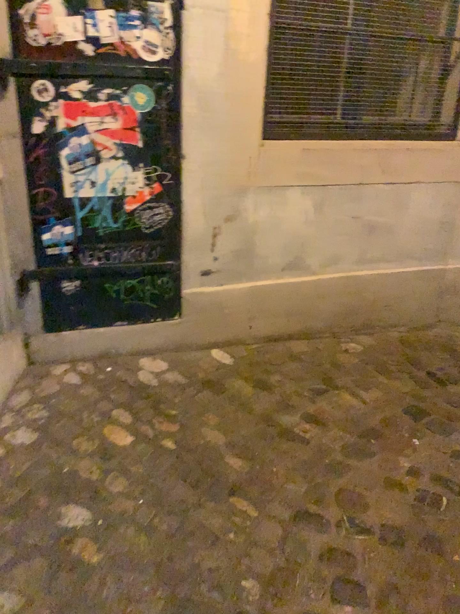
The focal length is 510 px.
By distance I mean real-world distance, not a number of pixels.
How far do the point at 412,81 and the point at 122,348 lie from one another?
73.2 inches

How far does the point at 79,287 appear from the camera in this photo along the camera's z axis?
6.80 feet

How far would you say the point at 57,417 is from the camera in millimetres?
1866

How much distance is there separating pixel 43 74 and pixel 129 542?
5.01 ft

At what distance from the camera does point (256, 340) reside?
2.45 metres

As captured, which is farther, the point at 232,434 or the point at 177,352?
the point at 177,352

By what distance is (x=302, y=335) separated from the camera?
8.32 feet

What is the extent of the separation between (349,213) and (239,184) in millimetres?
582

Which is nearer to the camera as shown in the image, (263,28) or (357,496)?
(357,496)

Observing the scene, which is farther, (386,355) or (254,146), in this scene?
(386,355)

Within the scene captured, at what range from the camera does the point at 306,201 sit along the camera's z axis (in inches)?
90.3

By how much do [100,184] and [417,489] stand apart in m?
1.54

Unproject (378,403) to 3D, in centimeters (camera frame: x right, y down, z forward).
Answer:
(62, 42, 211)

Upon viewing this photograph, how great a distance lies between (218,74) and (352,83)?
74 centimetres

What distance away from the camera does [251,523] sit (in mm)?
1517

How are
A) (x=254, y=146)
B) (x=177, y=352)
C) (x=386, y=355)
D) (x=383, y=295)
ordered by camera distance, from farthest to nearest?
(x=383, y=295), (x=386, y=355), (x=177, y=352), (x=254, y=146)

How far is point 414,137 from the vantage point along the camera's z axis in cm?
246

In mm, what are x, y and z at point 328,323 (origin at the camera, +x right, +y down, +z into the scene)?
(499, 118, 2572)

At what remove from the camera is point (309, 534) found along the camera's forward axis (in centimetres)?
148

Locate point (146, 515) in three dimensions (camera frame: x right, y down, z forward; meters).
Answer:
(-0.24, 0.64, 1.51)

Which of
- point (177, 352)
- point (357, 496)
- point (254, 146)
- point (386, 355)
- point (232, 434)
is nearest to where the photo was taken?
point (357, 496)

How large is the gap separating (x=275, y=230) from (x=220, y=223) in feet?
0.88

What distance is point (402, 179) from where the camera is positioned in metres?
2.42
